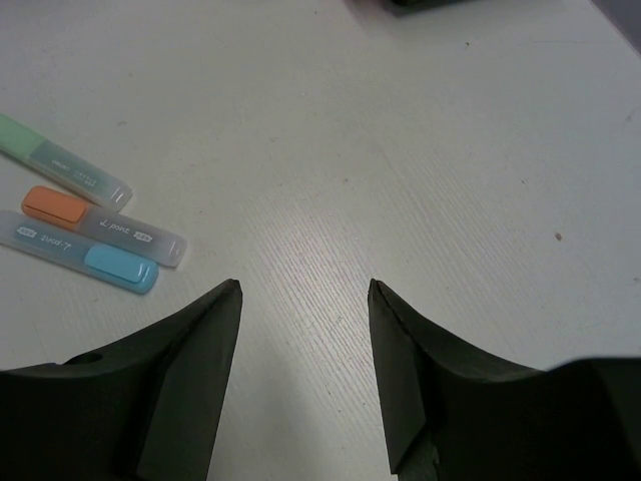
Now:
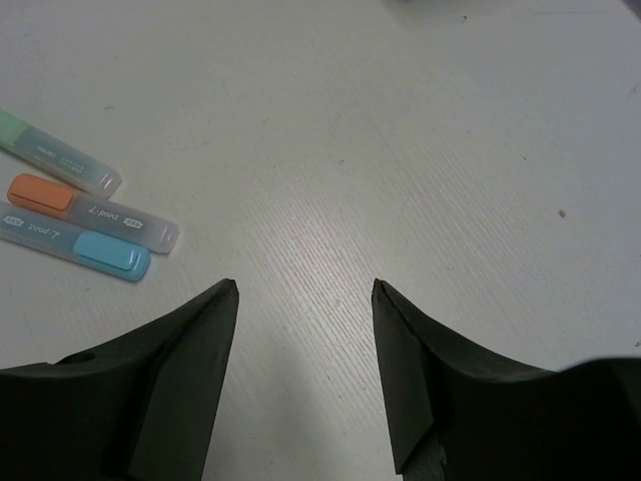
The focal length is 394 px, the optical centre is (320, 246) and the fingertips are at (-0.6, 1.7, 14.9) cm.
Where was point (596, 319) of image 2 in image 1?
[590, 340]
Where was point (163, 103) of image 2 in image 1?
[174, 120]
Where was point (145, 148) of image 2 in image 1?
[156, 164]
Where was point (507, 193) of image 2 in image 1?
[505, 216]
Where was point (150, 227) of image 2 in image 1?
[159, 241]
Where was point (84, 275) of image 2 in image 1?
[94, 286]
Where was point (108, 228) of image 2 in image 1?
[119, 241]
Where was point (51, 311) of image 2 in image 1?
[60, 320]
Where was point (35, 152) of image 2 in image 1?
[49, 165]
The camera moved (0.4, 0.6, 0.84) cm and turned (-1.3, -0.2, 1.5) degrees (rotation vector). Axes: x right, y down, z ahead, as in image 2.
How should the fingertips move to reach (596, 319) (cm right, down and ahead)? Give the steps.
Same point in image 1: (590, 340)
Lens distortion: small
With the camera's turn undone = (590, 340) rotated by (1.3, 0.2, -1.5) degrees = (593, 324)
Shift in y = 324 - 319 = 5 px, too small to triangulate
Depth by eye ≈ 29.8 cm
Right of the camera ≈ 21.2 cm
Down from the camera ≈ 5.6 cm
From the fingertips = (right, down, depth) - fingertips = (21.2, 5.6, 29.8) - (-0.6, 1.7, 14.9) = (21.8, 3.9, 14.9) cm
Between the fingers? no
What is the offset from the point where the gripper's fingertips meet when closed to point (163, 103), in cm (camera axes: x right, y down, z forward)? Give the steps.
Same point in image 1: (174, 120)
Lens distortion: small
With the camera's turn undone = (174, 120) rotated by (1.3, 0.2, -1.5) degrees = (171, 114)
Shift in y = 114 - 103 = 11 px
Pixels from centre = 114 - 246 = -132 px
Depth = (focal length * move down - pixels from centre * move ahead) / shift = (394 * 0.6 - (-132) * 0.84) / 11 = (236.4 - (-110.88)) / 11 = 347.28 / 11 = 31.6 cm
Right of the camera ≈ -12.7 cm
Down from the camera ≈ -11.5 cm
From the fingertips = (right, down, depth) - fingertips = (-12.7, -11.5, 31.6) - (-0.6, 1.7, 14.9) = (-12.1, -13.2, 16.7) cm
Between the fingers? no
